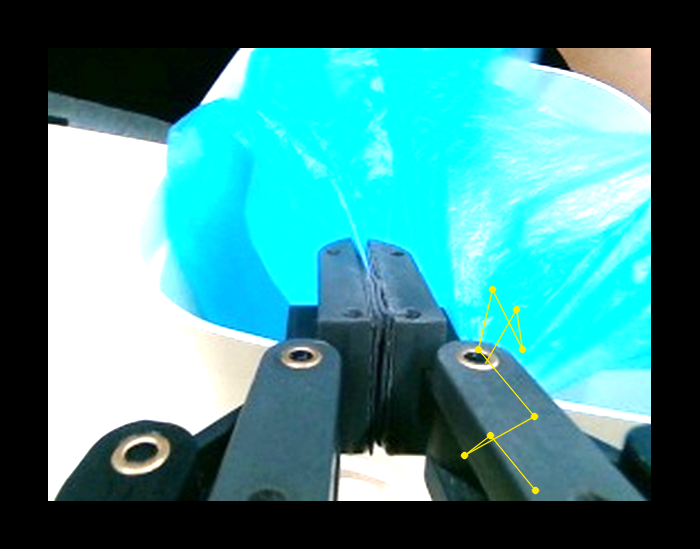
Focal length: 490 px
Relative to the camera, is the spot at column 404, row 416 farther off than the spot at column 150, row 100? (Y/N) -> N
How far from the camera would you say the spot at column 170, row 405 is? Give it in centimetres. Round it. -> 40 cm
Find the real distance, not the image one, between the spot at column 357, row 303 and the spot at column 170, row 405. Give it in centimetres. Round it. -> 36 cm
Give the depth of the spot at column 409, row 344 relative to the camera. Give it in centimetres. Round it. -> 8 cm
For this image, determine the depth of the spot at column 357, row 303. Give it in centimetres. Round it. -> 9 cm
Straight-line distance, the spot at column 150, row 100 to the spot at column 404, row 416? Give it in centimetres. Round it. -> 161 cm
